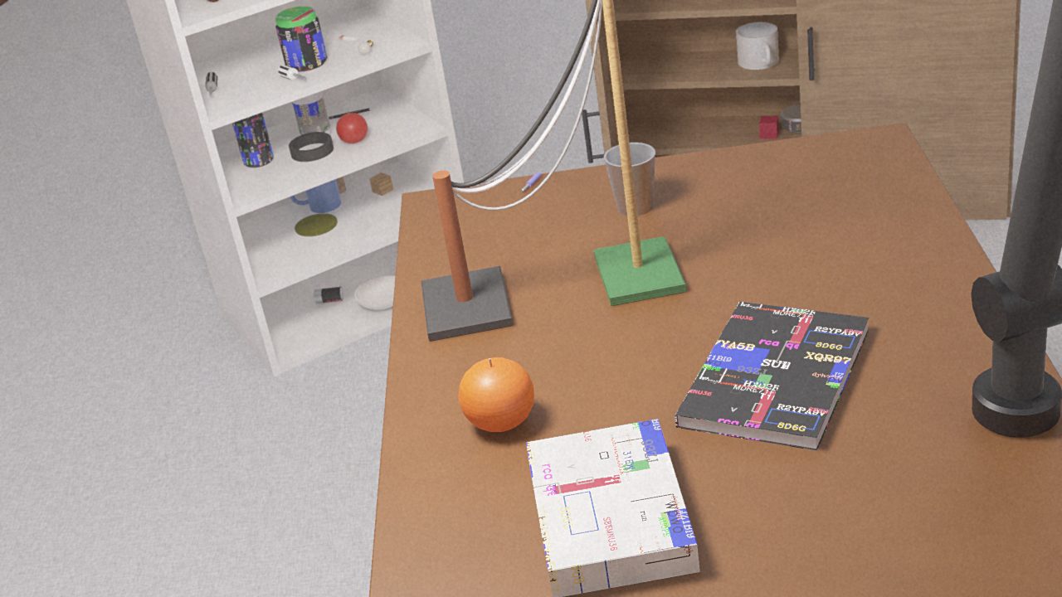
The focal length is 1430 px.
the box at (611,509) depth value: 136 centimeters
closer to viewer the book at (774,376) vs the cup at (640,176): the book
distance the box at (611,509) to the cup at (640,176): 62 centimeters
the surface at (7,479) camera depth: 286 centimeters
the surface at (835,403) z-depth: 150 centimeters
the surface at (1002,103) vs the surface at (552,433) nearer camera: the surface at (552,433)
3D dist the book at (774,376) to the surface at (600,415): 19 centimeters
